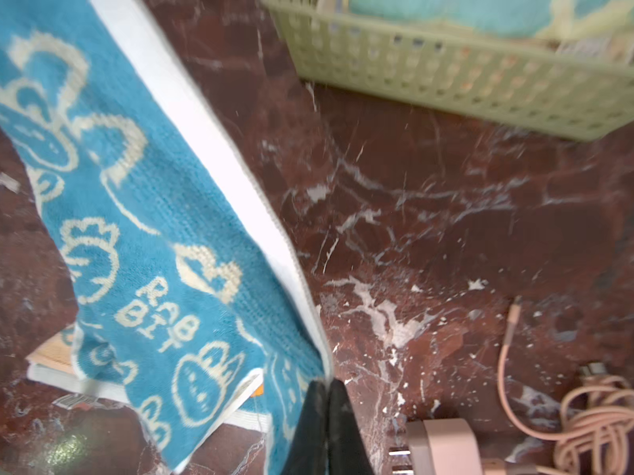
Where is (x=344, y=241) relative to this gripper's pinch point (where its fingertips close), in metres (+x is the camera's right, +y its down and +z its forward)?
(0.024, -0.047, 0.149)

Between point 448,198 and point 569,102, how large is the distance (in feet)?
0.320

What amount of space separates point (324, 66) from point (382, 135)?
0.076 metres

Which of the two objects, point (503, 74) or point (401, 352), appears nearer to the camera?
point (503, 74)

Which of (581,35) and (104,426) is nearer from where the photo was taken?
(581,35)

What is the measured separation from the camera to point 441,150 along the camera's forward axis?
0.241 meters

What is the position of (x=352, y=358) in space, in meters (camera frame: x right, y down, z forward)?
(0.031, 0.098, 0.231)

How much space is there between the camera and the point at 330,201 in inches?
9.81

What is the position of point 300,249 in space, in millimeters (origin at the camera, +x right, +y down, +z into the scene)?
(-15, 10, 247)

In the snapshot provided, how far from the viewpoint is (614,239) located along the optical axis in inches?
8.49

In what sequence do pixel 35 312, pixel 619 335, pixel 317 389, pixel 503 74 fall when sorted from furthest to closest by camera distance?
pixel 35 312 → pixel 619 335 → pixel 503 74 → pixel 317 389

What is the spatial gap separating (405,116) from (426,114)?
0.019m

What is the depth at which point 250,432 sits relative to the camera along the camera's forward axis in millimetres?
234

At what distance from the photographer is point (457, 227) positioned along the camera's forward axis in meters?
0.232

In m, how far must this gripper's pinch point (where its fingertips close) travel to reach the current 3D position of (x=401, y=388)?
0.163

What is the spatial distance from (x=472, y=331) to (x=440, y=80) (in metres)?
0.191

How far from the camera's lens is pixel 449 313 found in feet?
0.740

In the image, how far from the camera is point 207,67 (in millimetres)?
281

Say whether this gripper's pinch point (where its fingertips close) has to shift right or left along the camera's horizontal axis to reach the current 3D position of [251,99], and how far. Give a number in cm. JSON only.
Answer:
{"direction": "left", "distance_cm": 6.7}

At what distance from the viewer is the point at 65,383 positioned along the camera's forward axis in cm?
26.0

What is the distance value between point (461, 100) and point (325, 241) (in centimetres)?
15.9

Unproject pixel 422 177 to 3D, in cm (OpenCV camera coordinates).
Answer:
(9.6, -5.1, 24.1)

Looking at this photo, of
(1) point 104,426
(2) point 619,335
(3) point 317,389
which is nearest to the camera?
(3) point 317,389

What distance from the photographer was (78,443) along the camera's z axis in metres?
0.256

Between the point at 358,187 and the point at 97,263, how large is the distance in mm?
216

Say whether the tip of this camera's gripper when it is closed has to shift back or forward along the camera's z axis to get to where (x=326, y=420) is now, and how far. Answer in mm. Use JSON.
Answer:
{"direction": "back", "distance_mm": 17}

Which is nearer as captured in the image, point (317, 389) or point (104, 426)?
point (317, 389)
